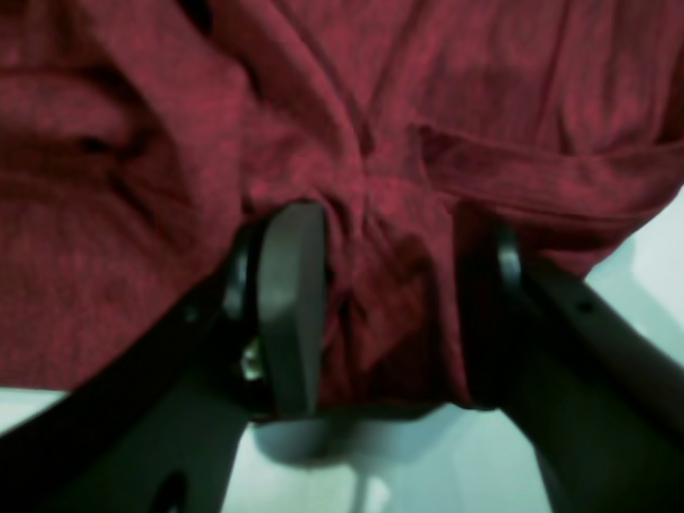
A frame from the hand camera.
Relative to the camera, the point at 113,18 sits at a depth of 11 cm.
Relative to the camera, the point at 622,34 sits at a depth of 11 cm.
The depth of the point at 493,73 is 11 cm.
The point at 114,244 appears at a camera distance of 12 cm.
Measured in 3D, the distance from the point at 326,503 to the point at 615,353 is 11 cm.
